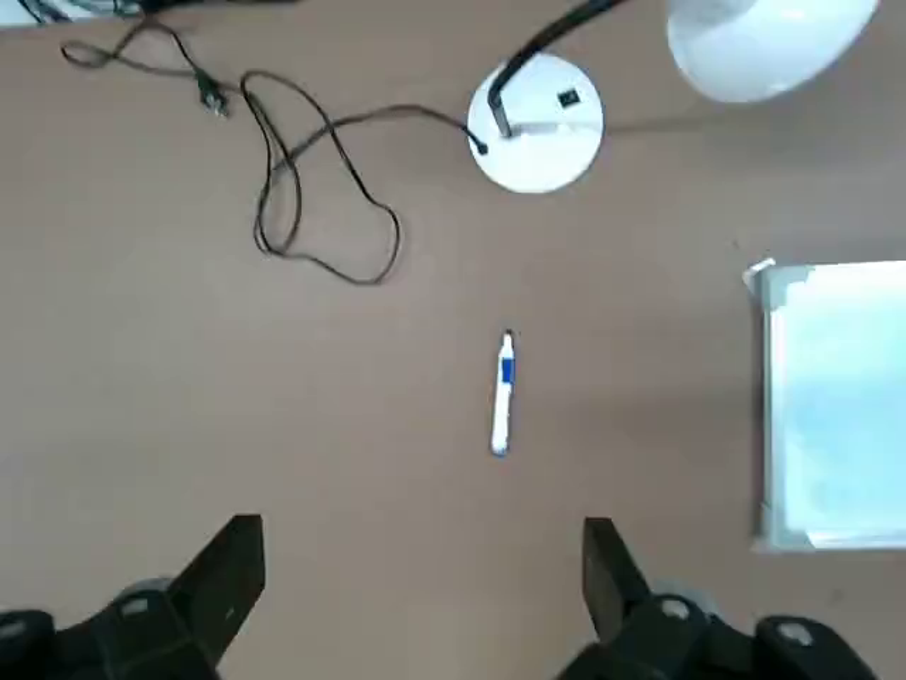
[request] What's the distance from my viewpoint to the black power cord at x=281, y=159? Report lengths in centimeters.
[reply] 60.6
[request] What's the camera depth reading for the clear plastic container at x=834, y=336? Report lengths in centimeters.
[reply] 55.7
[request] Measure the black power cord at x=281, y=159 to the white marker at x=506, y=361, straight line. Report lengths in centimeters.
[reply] 33.4
